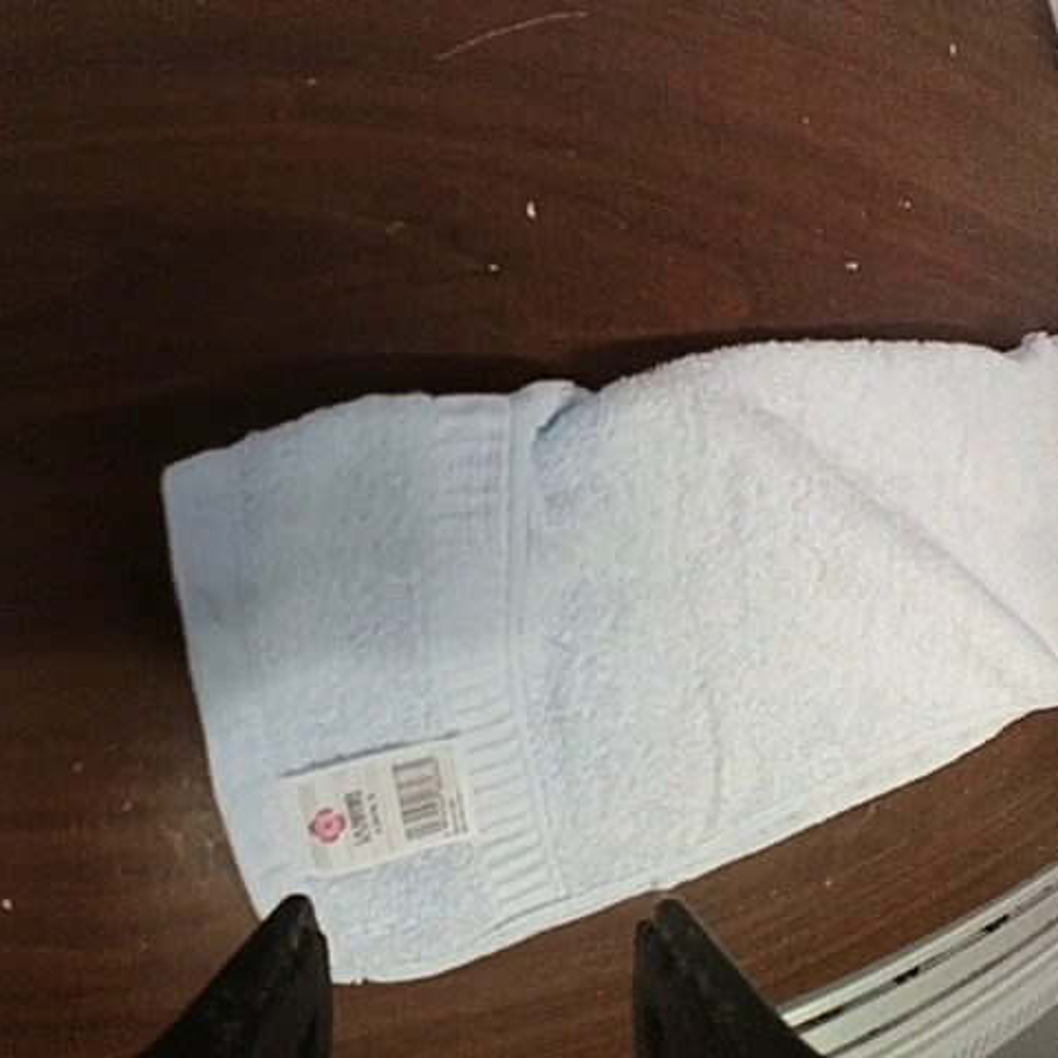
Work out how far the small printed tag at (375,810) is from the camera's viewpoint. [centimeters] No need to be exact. Looks like 19 cm.
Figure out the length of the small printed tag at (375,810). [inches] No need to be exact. Roughly 2 in at its longest.
